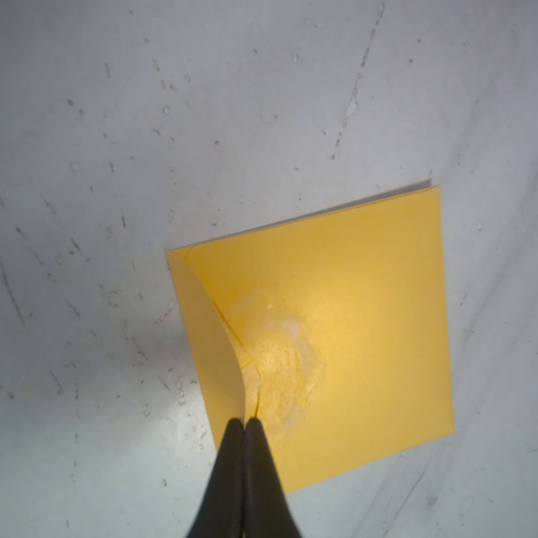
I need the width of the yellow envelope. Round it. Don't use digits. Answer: four inches
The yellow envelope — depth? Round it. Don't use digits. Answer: five inches
